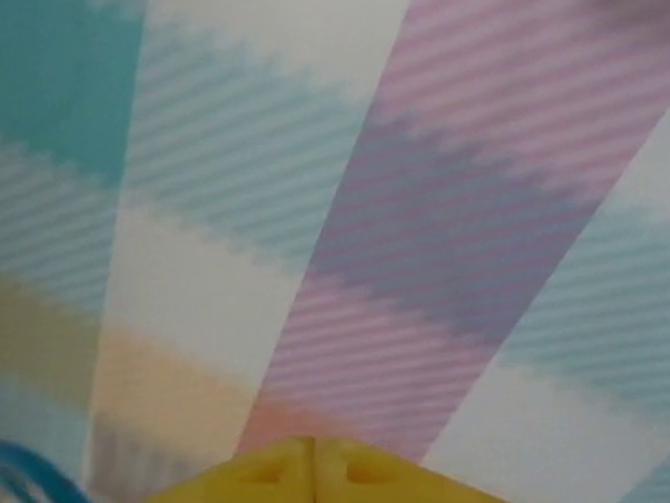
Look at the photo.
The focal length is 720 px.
camera-to-point at x=636, y=35 distance ... 0.210 metres.
range delta the point at x=538, y=360 minus the point at x=669, y=255 ... 0.046 metres.
farther-by the point at x=549, y=485 vs the point at x=669, y=287 ... 0.084 metres.
the point at x=128, y=77 distance from viewpoint ... 0.266 metres.
the point at x=603, y=347 z distance from camera ... 0.286 metres.
line length the point at x=603, y=347 to the point at x=549, y=485 ... 0.094 metres.
distance from the point at x=669, y=287 to the point at x=538, y=360 ... 0.062 metres.
